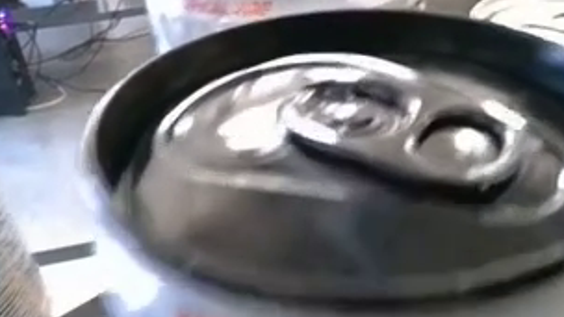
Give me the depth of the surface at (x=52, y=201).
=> 207.5 centimetres
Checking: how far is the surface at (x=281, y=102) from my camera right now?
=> 8.3 centimetres
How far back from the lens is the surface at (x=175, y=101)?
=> 8.9 centimetres
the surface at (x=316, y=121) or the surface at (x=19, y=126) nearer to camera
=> the surface at (x=316, y=121)
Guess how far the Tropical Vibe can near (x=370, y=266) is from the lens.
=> 6.0 centimetres
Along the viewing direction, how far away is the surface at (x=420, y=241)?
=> 6.2 centimetres
